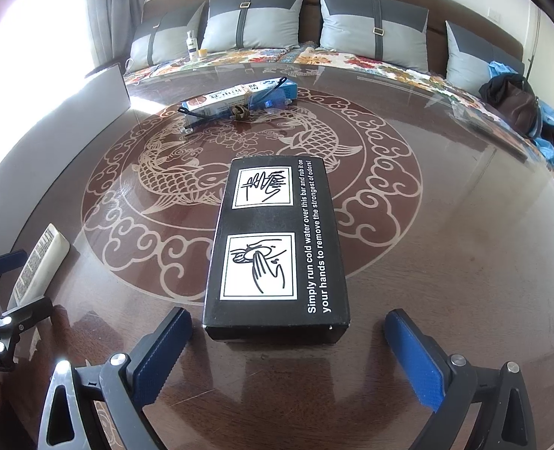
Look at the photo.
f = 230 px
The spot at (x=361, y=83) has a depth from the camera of 331 millimeters.
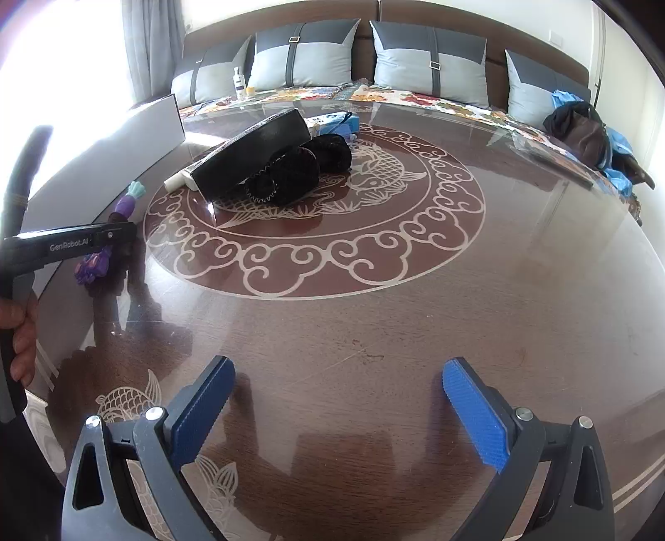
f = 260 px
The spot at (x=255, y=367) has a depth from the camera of 115 millimeters.
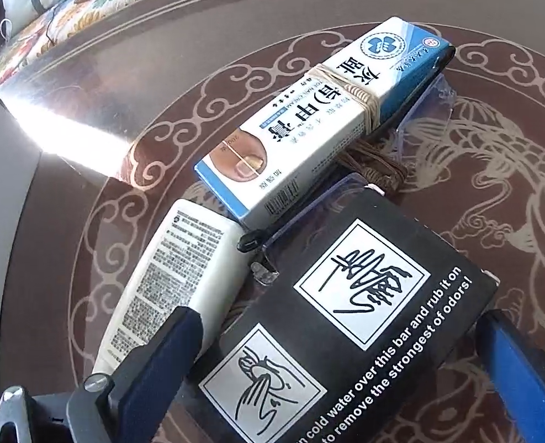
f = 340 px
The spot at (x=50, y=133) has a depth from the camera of 261 millimeters.
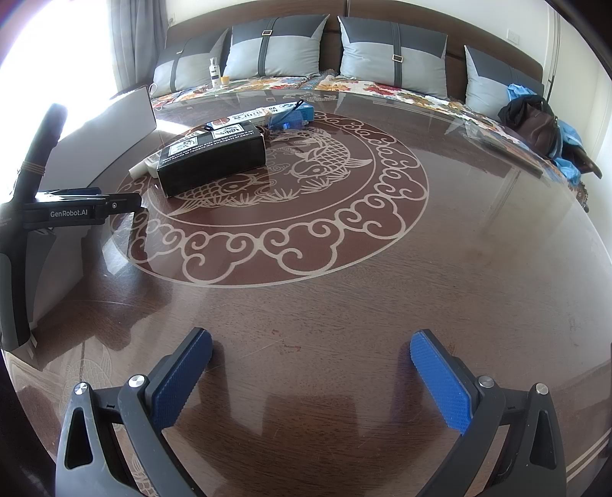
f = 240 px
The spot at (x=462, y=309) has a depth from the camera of 120 millimeters.
